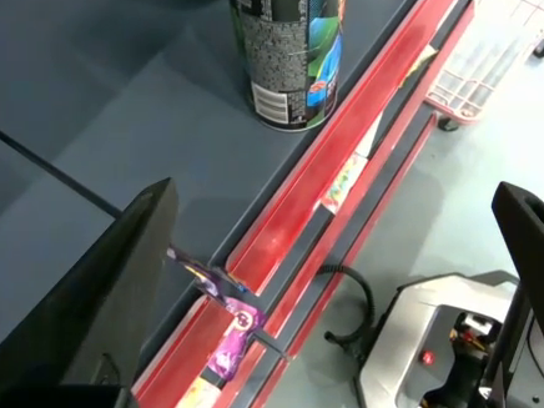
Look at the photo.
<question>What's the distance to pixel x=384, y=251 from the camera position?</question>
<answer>118.1cm</answer>
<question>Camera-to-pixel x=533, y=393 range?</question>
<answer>35.0cm</answer>
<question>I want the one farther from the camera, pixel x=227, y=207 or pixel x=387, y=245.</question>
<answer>pixel x=387, y=245</answer>
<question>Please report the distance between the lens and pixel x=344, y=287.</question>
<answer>112.9cm</answer>
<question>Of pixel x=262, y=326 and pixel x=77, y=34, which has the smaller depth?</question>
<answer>pixel x=77, y=34</answer>
